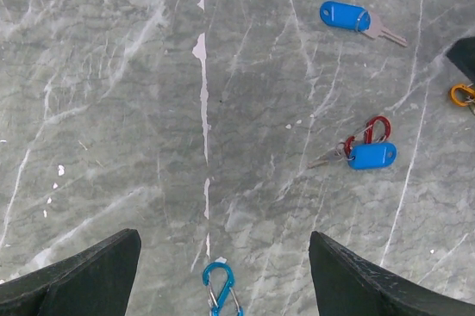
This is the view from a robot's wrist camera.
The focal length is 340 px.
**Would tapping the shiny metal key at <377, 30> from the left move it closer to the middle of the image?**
No.

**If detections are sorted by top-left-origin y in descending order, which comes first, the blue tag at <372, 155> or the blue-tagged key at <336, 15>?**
The blue tag.

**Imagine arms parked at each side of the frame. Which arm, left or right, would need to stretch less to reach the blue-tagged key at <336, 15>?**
Right.

